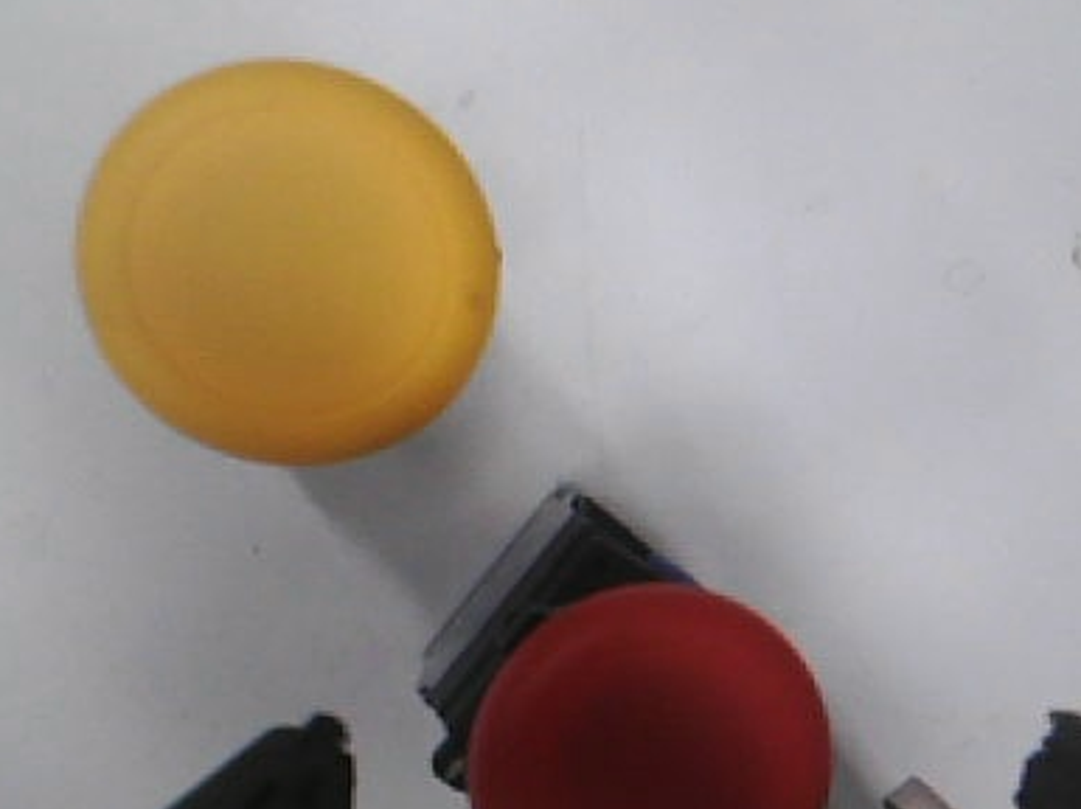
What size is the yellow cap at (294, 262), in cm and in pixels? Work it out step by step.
Real span: about 3.8 cm
Edges: (80, 262), (498, 262)
Span in pixels = 498 - 80 = 418 px
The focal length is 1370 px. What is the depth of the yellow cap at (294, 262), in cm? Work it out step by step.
Depth = focal length * real span / span in pixels = 1370 * 3.8 / 418 = 12.5 cm
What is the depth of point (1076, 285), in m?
0.232
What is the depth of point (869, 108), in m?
0.221
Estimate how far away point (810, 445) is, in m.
0.224
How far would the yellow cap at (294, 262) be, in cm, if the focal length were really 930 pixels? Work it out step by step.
Depth = focal length * real span / span in pixels = 930 * 3.8 / 418 = 8.5 cm
